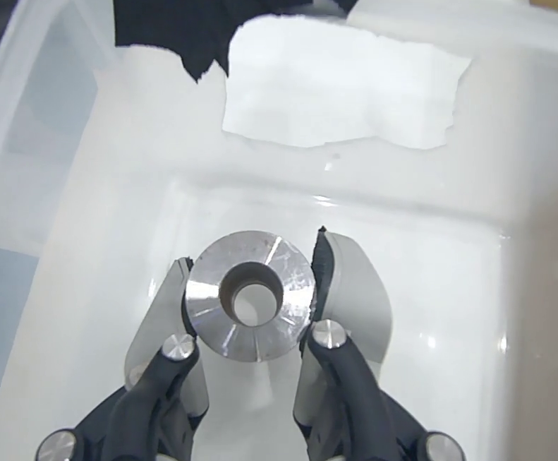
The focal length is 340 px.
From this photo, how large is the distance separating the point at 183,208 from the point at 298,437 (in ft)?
0.394

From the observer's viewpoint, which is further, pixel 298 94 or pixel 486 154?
pixel 298 94

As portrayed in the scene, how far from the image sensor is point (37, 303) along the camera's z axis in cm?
14.1

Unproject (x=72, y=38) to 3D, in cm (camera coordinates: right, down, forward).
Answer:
(-5.6, -5.2, 9.0)

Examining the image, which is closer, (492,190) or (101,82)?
(101,82)

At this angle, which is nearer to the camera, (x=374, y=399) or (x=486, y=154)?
(x=374, y=399)

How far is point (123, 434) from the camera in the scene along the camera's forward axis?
62 millimetres

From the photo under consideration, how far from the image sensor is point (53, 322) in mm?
141

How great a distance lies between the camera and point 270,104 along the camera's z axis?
0.632 ft

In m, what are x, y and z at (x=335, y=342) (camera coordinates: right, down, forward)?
(0.014, 0.029, 0.086)

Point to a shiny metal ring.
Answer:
[286, 281]

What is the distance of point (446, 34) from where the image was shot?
3.36 inches

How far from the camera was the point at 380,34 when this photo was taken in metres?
0.089

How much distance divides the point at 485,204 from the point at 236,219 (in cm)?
11.9

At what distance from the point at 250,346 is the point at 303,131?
0.127 metres

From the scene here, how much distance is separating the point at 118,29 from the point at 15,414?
0.156m

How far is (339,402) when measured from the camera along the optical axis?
7.4cm

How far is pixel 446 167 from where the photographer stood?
13.8 cm
